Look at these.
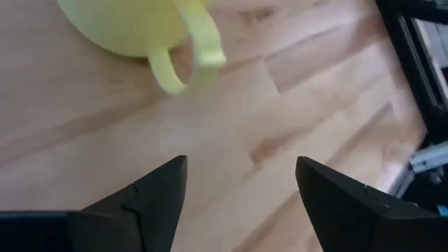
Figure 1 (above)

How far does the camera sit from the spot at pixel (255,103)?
0.227 m
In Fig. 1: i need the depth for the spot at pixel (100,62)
0.156 m
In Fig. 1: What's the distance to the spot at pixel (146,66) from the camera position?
0.173 m
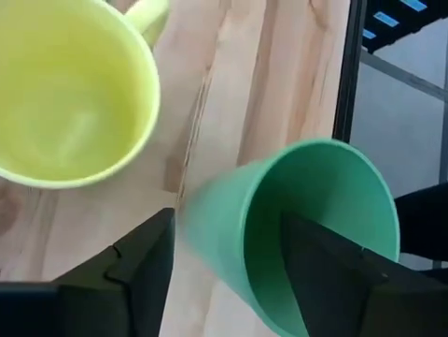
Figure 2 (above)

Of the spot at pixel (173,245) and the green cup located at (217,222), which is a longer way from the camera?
the green cup located at (217,222)
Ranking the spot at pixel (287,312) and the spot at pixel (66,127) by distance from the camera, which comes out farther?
the spot at pixel (66,127)
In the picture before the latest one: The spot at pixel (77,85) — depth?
0.146 m
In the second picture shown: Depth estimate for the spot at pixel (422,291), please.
0.049 m
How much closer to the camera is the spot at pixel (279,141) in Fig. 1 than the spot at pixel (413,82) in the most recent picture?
1.336 m
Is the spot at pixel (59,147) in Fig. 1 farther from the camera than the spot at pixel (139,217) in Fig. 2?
nope
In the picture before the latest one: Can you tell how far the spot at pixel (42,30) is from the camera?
0.141 m
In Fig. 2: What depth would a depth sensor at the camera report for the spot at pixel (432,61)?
1.658 m
